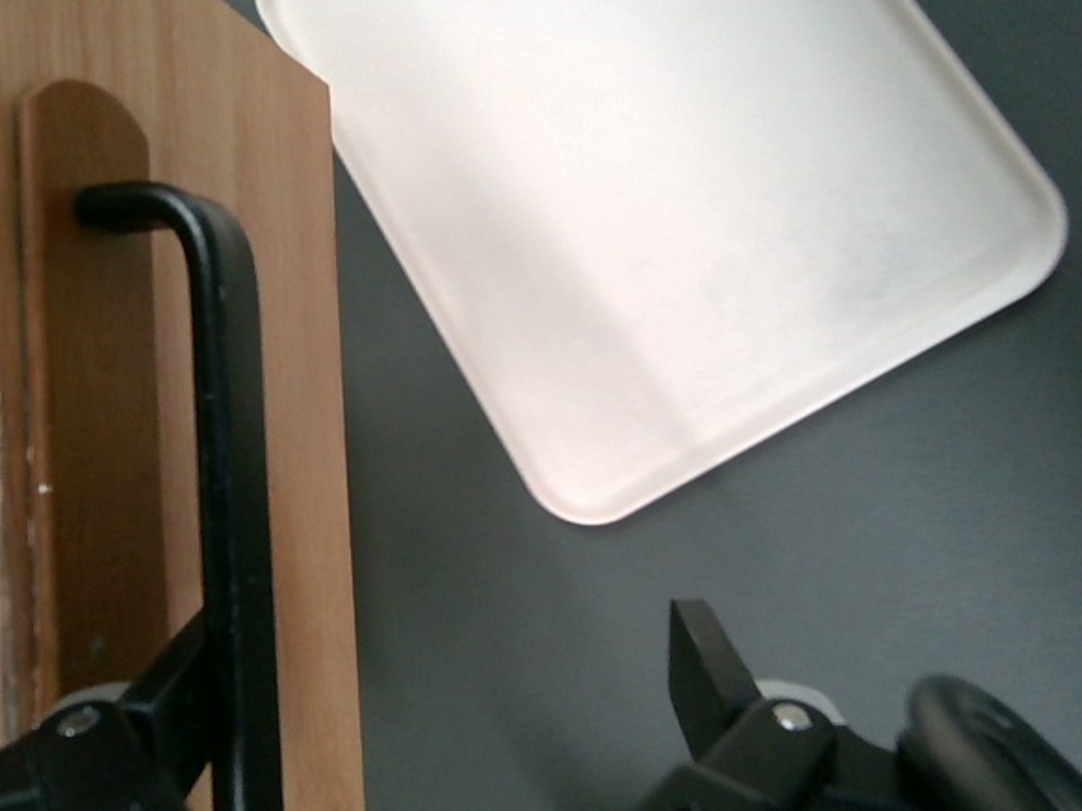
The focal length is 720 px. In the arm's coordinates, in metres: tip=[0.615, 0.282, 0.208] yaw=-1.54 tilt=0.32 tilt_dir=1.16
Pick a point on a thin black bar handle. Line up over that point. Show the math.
Thin black bar handle: pixel (234, 477)
Going straight down, the gripper lands at: (608, 467)
Offset right in the picture ≈ -0.025 m
Offset up in the picture ≈ 0.035 m
Picture right, in the arm's axes = (cos(yaw), sin(yaw)) = (cos(-1.54), sin(-1.54)) = (0.031, -1.000)
Picture up, in the arm's axes = (-sin(yaw), cos(yaw)) = (1.000, 0.031)
Move = offset right × picture right + offset up × picture up = -0.025 × (0.031, -1.000) + 0.035 × (1.000, 0.031) = (0.034, 0.026) m
Target = tip + move = (0.615, 0.282) + (0.034, 0.026) = (0.649, 0.308) m
Length of the move = √(0.034² + 0.026²) = 0.043 m
Lined up already (within 0.02 m)? 0.043 ≥ 0.02, so no
